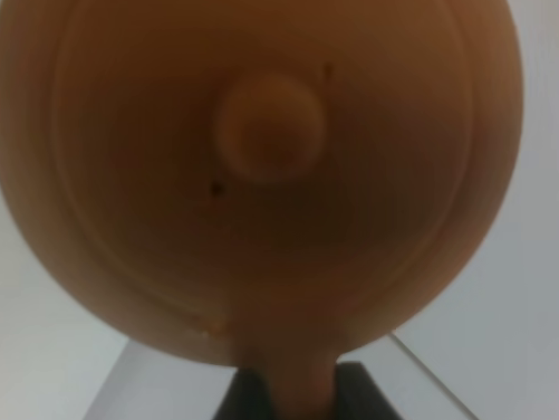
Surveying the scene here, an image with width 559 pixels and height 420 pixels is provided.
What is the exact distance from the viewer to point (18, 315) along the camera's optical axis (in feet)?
1.01

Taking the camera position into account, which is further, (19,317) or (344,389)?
(19,317)

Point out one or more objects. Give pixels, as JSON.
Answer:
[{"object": "brown teapot", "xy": [249, 143]}]

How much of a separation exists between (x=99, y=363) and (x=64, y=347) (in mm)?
75

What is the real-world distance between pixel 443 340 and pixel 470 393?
0.03 m

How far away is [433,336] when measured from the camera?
13.50 inches

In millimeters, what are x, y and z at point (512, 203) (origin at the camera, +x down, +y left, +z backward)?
(-3, -107, -313)

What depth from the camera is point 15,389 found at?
36.7 cm

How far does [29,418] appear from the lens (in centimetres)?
42.0

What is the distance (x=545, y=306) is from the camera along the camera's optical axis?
318 mm

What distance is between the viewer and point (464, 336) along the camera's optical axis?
33.6 cm

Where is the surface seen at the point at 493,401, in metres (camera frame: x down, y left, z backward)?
(0.096, -0.107, -0.338)

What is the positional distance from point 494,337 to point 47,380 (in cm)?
25.4

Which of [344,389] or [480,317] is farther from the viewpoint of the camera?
[480,317]

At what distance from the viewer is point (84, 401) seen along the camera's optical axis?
484 mm

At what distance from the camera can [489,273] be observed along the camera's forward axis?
1.062ft

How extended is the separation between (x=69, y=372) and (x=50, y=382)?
0.02 metres
